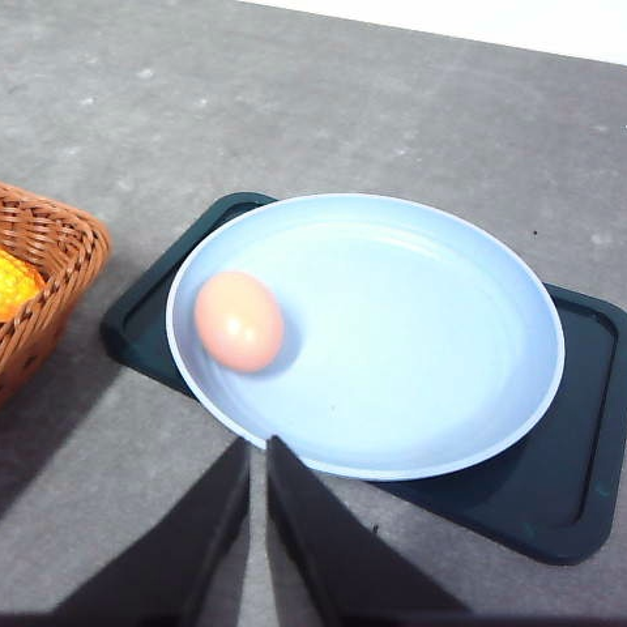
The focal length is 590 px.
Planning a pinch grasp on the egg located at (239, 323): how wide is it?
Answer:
About 5.1 centimeters.
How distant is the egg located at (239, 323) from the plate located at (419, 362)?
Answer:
About 9.9 centimeters.
